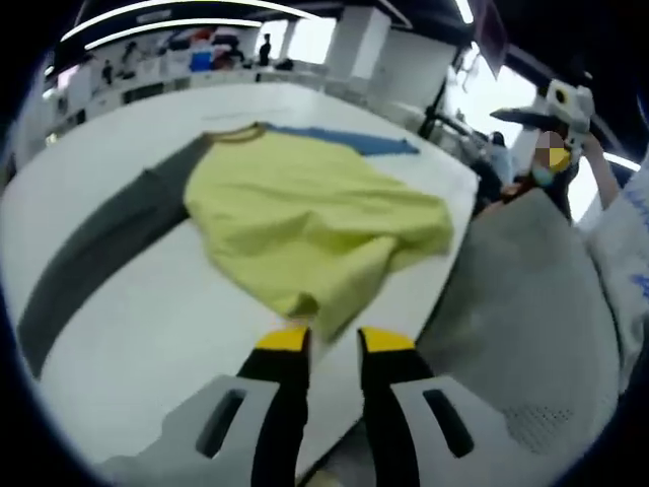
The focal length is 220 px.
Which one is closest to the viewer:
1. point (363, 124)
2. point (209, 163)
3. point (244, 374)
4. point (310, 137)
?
point (244, 374)

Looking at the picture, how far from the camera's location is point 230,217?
0.191 meters

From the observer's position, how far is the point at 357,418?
4.33 inches

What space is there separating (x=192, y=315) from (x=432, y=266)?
0.256 meters

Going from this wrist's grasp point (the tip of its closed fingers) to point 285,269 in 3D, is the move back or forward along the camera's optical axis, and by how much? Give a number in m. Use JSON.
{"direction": "forward", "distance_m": 0.054}

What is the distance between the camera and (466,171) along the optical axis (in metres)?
0.658

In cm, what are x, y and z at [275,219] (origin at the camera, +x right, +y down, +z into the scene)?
(-5.4, -1.8, 20.2)

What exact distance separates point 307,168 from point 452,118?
0.839 metres

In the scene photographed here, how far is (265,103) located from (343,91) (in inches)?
125.59

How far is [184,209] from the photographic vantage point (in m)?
0.196

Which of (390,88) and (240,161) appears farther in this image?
(390,88)

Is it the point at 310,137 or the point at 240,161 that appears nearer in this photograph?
the point at 240,161

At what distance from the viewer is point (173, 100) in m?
0.498

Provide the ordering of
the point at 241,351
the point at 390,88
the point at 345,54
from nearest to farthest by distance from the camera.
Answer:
the point at 241,351 < the point at 345,54 < the point at 390,88

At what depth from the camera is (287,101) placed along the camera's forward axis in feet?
2.140

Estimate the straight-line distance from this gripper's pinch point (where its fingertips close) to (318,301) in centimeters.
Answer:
1.4

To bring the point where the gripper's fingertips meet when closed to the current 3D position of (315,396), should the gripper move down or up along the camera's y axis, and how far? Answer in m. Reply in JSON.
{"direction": "down", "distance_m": 0.057}

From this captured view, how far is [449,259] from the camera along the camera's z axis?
0.859ft

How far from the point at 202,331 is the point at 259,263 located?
75mm

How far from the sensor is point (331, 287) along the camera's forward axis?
138mm

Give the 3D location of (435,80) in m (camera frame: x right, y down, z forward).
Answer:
(2.228, -3.387, 3.307)

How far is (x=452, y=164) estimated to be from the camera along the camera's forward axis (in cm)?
64.5

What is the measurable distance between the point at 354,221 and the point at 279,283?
0.099 meters

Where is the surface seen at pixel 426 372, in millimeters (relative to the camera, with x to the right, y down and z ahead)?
(37, 52, 66)

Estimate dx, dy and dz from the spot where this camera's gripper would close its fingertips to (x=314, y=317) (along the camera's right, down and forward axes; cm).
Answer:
(-1.1, 1.1, 3.7)

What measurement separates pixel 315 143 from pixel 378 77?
517.7 cm

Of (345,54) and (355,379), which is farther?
(345,54)
